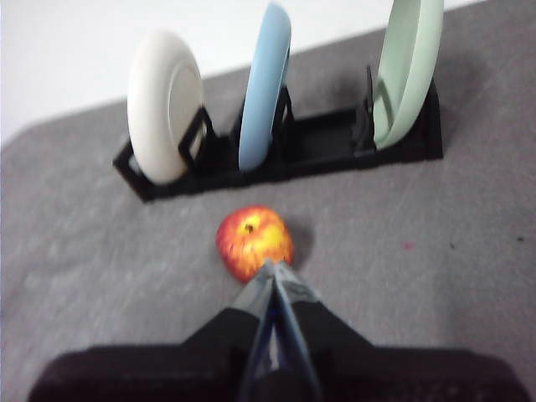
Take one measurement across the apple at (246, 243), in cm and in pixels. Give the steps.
True span ~ 6.6 cm
Edges: (220, 254), (287, 227)
Span in the image = sqrt((287 - 220)**2 + (254 - 227)**2) = 72 px
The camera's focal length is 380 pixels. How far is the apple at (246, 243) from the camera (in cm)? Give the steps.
Depth = focal length * true span / span in the image = 380 * 6.6 / 72 = 34.8 cm
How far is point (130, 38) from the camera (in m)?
0.779
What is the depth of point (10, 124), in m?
0.975
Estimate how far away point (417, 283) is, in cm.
32.2
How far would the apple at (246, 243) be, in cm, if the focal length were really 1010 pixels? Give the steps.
Depth = focal length * true span / span in the image = 1010 * 6.6 / 72 = 92.6 cm
